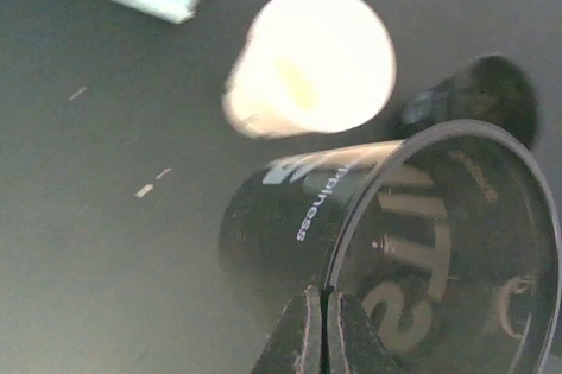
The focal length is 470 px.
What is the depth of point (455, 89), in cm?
35.9
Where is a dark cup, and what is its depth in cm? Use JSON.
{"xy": [431, 226], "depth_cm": 16.7}
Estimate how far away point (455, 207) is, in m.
0.158
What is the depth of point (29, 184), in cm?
29.7
